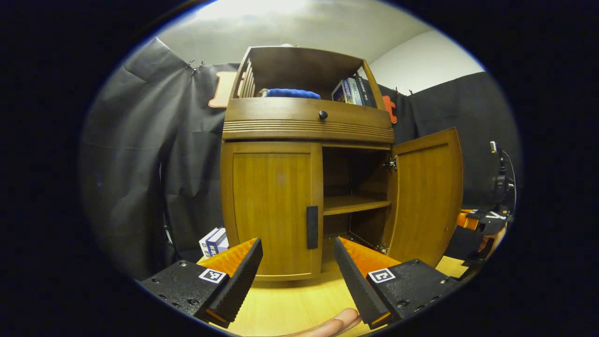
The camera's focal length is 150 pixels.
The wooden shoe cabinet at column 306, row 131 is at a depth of 0.380 m.
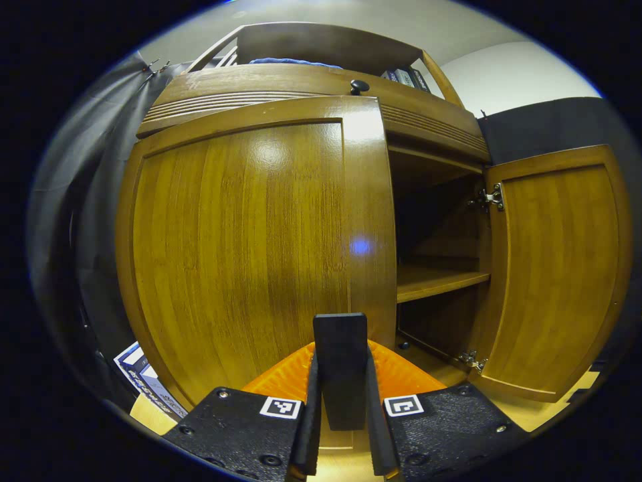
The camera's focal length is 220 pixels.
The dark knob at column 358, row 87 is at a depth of 0.199 m.
